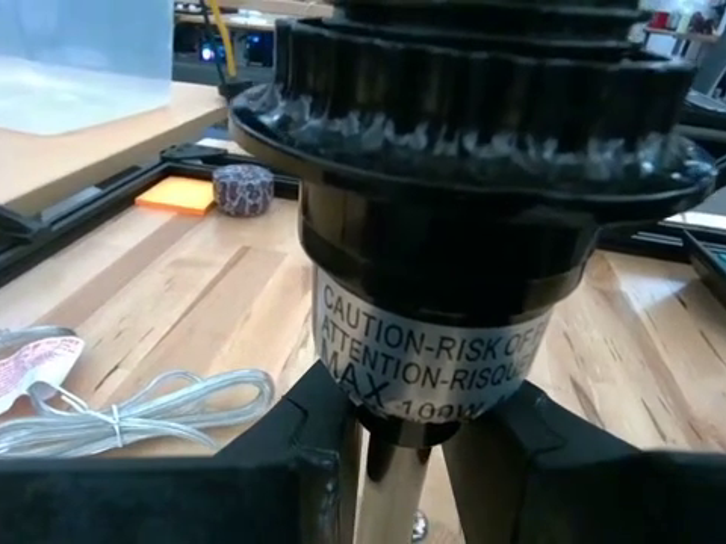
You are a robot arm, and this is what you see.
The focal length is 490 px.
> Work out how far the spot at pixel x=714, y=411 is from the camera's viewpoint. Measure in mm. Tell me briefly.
The range from the camera to the spot at pixel x=714, y=411 is 282 millimeters.
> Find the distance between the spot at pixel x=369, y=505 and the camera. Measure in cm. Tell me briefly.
In this image, the depth of the spot at pixel x=369, y=505 is roughly 8.7 centimeters.
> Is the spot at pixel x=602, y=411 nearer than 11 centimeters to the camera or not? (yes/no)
No
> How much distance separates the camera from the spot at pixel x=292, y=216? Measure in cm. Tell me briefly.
The distance between the lens and the spot at pixel x=292, y=216 is 43.3 centimeters.
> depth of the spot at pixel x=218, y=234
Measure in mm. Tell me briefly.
Seen from the camera, the spot at pixel x=218, y=234 lies at a depth of 395 millimeters.
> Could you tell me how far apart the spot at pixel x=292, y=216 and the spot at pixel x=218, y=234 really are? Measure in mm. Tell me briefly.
The spot at pixel x=292, y=216 and the spot at pixel x=218, y=234 are 69 millimeters apart.
